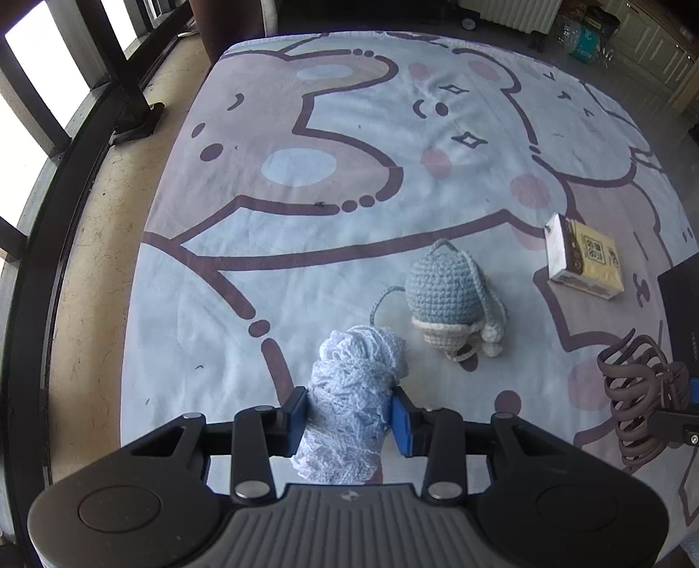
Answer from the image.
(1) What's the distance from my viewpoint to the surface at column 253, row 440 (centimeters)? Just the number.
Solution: 8.1
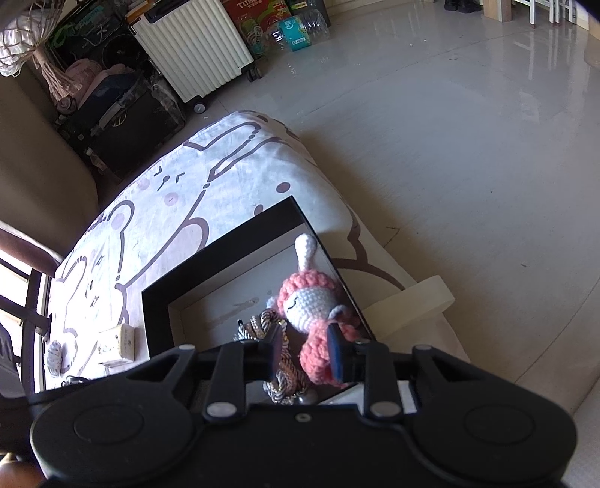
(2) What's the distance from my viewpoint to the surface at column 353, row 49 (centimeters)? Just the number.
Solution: 88.1
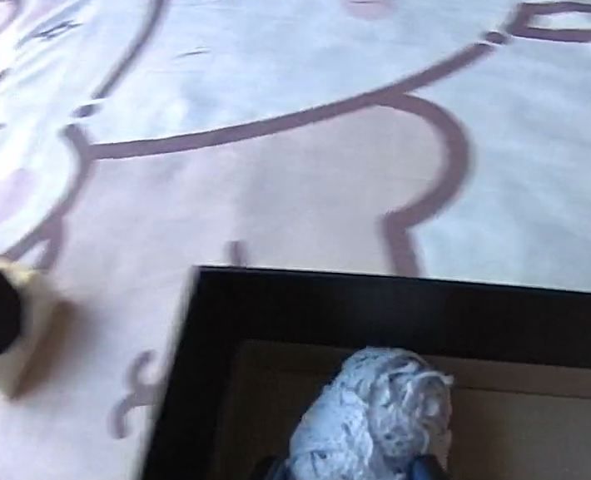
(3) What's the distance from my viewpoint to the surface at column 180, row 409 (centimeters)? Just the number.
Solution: 15.8
